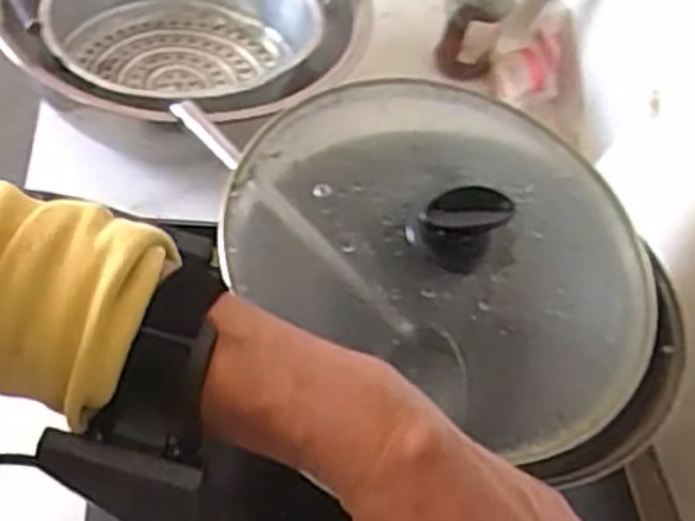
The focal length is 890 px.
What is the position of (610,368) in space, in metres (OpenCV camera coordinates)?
(0.172, 0.073, 0.644)

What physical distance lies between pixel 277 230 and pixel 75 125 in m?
0.344

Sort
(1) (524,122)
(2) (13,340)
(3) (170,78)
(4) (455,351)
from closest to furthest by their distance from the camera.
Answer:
(2) (13,340) → (4) (455,351) → (1) (524,122) → (3) (170,78)

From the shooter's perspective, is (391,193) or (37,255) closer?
(37,255)

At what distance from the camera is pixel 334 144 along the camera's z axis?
719 millimetres

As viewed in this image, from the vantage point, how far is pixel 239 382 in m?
0.302

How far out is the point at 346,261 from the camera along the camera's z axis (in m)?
0.619

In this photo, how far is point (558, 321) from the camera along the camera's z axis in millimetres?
641

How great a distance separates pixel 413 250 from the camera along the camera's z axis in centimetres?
62.9

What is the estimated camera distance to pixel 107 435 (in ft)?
1.044

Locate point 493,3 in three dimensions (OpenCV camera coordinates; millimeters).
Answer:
(151, -278, 1017)

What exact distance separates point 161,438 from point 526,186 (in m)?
0.436

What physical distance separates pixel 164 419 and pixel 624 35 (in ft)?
2.689

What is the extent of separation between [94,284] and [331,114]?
43.0 cm

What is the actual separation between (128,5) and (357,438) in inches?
32.41

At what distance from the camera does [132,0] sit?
3.279 ft

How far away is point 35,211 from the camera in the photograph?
0.310m

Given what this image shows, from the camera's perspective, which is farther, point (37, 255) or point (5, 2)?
point (5, 2)

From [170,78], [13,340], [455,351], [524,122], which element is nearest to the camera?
[13,340]

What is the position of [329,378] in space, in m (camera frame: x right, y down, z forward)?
(-0.007, 0.040, 0.304)

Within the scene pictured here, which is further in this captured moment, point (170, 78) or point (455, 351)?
point (170, 78)

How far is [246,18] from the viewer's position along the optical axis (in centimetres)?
103.2

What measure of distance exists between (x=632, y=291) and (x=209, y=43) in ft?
1.845
